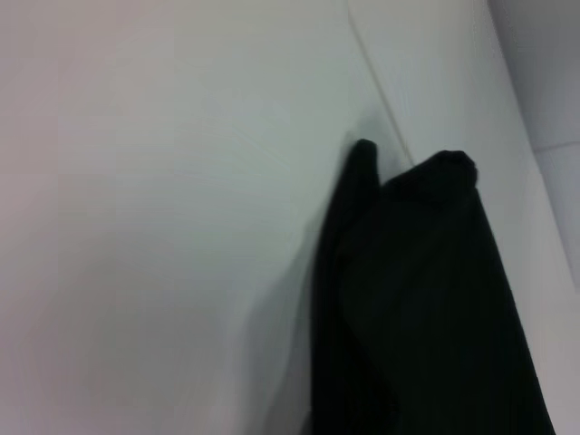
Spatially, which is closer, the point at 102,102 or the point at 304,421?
the point at 102,102

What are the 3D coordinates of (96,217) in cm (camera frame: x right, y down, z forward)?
(-4.8, -0.1, 14.1)

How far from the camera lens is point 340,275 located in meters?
0.245

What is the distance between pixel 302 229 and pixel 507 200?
19.12 inches

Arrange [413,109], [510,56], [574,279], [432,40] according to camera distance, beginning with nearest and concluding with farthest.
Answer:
[413,109] → [432,40] → [510,56] → [574,279]

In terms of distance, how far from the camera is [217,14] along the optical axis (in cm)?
20.5

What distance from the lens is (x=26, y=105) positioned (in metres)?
0.130

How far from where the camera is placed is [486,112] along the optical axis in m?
0.640

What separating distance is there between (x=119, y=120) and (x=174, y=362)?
69 millimetres

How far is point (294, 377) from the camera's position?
204 millimetres

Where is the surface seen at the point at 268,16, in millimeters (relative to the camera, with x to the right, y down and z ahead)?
(-6, -88, 238)

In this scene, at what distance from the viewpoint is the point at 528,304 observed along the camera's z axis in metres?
0.627

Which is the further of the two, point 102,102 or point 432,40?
point 432,40

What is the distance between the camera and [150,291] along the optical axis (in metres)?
0.152

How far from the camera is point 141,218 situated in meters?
0.154

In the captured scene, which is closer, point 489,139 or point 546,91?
point 489,139

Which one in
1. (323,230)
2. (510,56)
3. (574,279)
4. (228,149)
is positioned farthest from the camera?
(574,279)

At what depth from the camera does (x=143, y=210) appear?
0.155 m

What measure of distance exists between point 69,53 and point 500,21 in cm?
83.6

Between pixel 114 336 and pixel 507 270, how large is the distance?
50.6cm

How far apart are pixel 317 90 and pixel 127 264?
0.153m

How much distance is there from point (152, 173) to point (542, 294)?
68.3cm

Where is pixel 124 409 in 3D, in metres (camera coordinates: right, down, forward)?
(-0.040, 0.047, 0.138)
